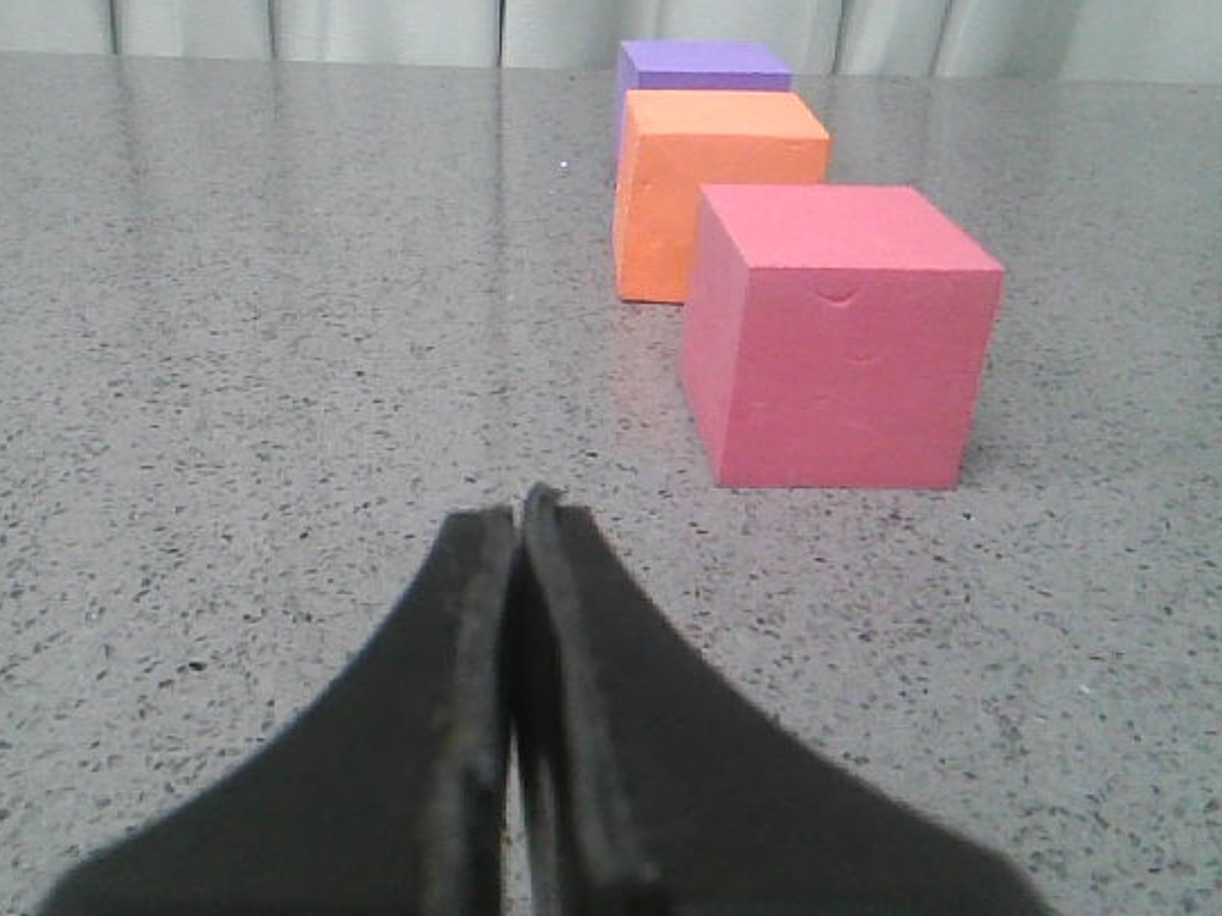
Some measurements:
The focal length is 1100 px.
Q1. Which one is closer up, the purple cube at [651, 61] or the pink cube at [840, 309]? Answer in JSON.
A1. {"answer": "pink cube"}

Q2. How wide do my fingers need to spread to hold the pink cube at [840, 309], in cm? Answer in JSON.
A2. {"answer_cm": 7.9}

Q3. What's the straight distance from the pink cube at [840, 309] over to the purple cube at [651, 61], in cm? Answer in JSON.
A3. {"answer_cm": 22.0}

